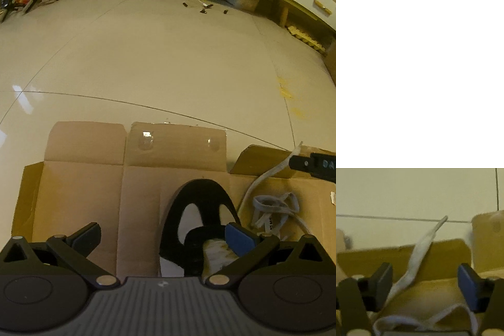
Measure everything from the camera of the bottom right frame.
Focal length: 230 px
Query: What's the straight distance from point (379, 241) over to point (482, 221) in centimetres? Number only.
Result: 12.9
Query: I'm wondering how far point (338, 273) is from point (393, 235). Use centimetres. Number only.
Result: 8.1
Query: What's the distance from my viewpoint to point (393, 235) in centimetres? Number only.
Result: 27.9
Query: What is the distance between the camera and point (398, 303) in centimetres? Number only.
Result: 24.2
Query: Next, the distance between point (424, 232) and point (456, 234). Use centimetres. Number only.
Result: 3.8
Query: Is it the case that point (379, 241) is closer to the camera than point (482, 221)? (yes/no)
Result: No.
